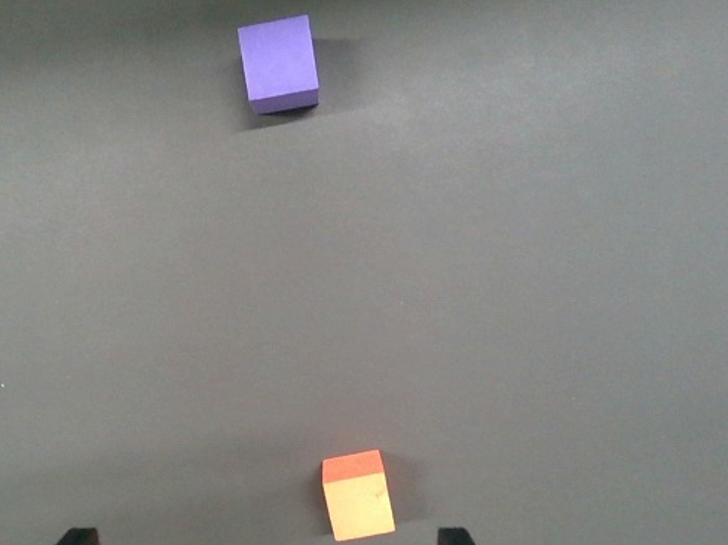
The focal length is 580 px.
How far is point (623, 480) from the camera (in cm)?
60.5
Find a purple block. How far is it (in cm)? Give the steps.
Location: (280, 67)
Edges: (244, 71), (314, 59)
Span in the image = √((314 - 244)² + (71 - 59)²) = 71 px
True span ≈ 6.1 cm
Depth = focal length × true span / span in the image = 580 × 6.1 / 71 = 49.8 cm
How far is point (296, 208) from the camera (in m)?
0.567
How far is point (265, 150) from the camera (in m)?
0.558
